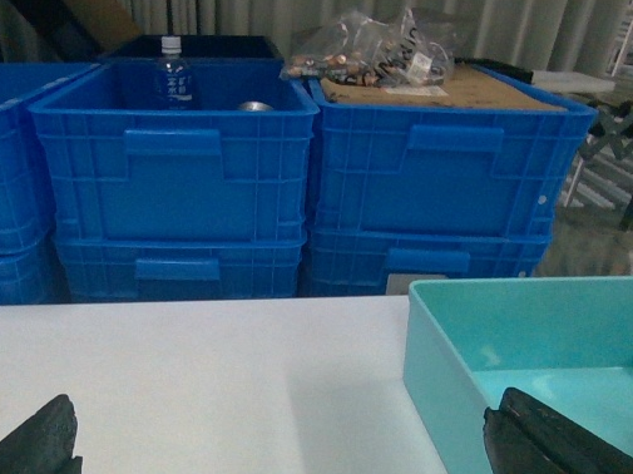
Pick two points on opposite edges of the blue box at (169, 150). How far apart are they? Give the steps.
Real size ≈ 29.1 cm
Opposite edges: (45, 149), (307, 152)
Apparent size = sqrt((307 - 45)^2 + (152 - 149)^2) = 262 px
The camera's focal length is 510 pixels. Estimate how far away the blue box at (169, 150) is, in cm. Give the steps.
Distance from the camera = focal length * real size / apparent size = 510 * 29.1 / 262 = 56.6 cm
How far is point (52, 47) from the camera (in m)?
1.27
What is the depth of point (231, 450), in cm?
40.7
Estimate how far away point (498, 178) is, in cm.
61.4
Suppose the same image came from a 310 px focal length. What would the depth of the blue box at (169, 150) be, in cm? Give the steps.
Distance from the camera = focal length * real size / apparent size = 310 * 29.1 / 262 = 34.4 cm
